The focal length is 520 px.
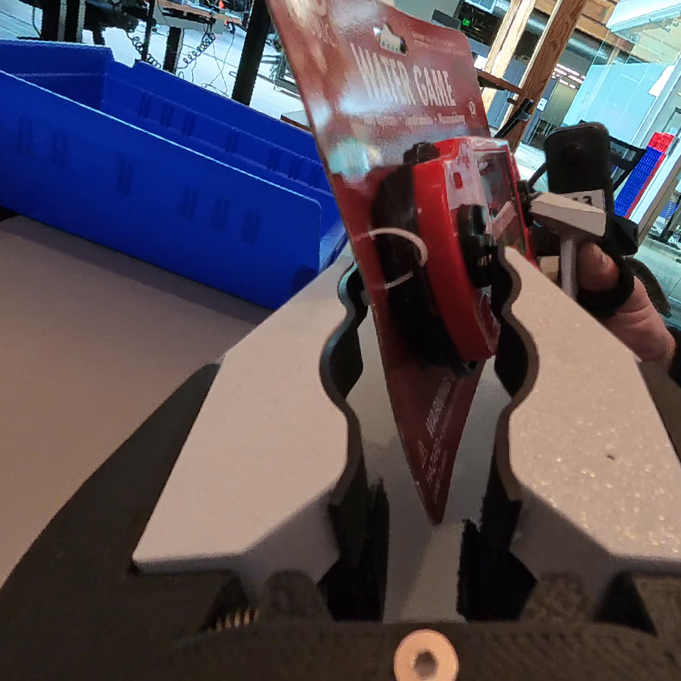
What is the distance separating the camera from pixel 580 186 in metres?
0.34

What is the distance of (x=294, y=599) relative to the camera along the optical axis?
61 mm

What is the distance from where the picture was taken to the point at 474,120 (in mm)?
192

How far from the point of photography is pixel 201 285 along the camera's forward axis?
0.43 metres

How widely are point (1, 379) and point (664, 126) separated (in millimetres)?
5445

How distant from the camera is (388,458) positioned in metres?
0.33

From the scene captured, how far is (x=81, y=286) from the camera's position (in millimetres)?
381

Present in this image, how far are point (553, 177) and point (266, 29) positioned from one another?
48.55 inches

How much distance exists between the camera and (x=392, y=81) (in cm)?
13.3

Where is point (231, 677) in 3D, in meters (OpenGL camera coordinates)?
(-0.009, -0.031, -0.053)

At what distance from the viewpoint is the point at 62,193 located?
1.347ft

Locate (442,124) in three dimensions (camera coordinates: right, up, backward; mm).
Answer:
(34, 71, -161)

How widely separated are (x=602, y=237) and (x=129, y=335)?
29.2 centimetres

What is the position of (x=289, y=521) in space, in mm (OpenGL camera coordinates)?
(-6, -23, -70)

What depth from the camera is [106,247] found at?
17.03 inches
